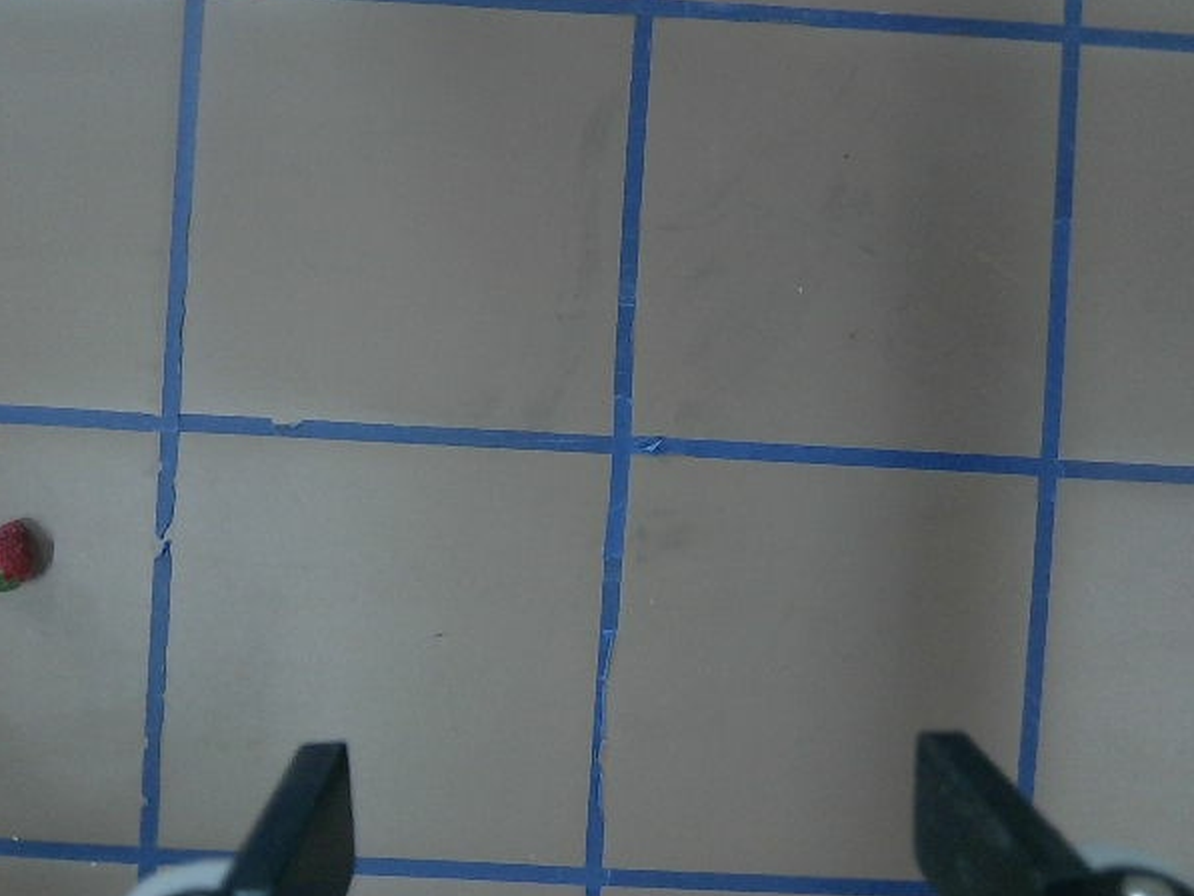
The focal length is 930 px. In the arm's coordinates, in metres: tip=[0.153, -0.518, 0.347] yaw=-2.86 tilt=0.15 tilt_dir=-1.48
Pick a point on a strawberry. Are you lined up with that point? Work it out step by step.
Strawberry: at (1, 561)
Going straight down, the gripper lands at: (569, 560)
Gap right in the picture ≈ -0.290 m
Gap up in the picture ≈ 0.008 m
Picture right, in the arm's axes = (cos(yaw), sin(yaw)) = (cos(-2.86), sin(-2.86)) = (-0.961, -0.278)
Picture up, in the arm's axes = (-sin(yaw), cos(yaw)) = (0.278, -0.961)
Move = gap right × picture right + gap up × picture up = -0.290 × (-0.961, -0.278) + 0.008 × (0.278, -0.961) = (0.281, 0.073) m
New position = tip + move = (0.153, -0.518) + (0.281, 0.073) = (0.434, -0.445) m
Length of the move = √(0.281² + 0.073²) = 0.290 m
Lined up (within 0.02 m)? 0.290 ≥ 0.02, so no
